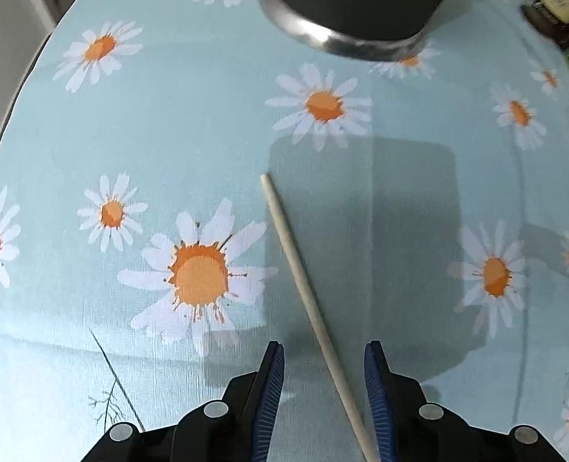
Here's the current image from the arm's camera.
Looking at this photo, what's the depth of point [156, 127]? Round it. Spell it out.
fifteen centimetres
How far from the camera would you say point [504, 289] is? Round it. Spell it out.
fifteen centimetres
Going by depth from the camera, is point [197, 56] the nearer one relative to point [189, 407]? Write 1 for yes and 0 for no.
0
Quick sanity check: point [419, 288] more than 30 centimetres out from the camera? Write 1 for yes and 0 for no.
0
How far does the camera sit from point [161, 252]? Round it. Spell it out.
thirteen centimetres
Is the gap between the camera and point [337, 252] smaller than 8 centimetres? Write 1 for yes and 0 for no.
0
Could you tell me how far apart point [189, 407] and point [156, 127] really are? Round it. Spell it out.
thirteen centimetres
